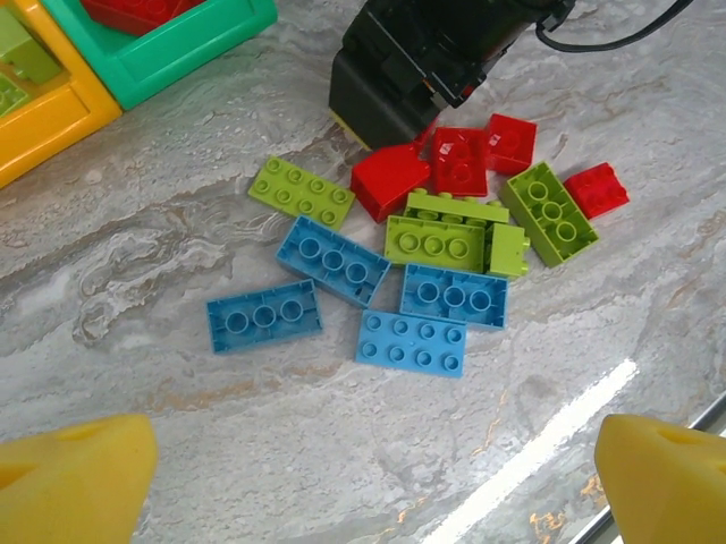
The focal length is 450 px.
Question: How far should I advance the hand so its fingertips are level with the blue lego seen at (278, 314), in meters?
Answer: About 0.157 meters.

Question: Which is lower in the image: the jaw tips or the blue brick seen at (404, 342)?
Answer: The jaw tips.

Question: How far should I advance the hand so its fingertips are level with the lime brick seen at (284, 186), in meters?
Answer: About 0.218 meters.

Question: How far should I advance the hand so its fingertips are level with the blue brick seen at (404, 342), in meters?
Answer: About 0.151 meters.

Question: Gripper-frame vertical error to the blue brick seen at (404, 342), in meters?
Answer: 0.079 meters down.

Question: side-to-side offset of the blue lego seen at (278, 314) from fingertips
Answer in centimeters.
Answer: 5.6 centimeters left.

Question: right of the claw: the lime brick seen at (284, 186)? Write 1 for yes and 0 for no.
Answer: 0

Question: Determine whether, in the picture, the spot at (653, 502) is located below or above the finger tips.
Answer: Below.

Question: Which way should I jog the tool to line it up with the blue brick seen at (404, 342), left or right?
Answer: Right.

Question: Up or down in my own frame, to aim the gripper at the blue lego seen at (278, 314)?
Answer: Down.

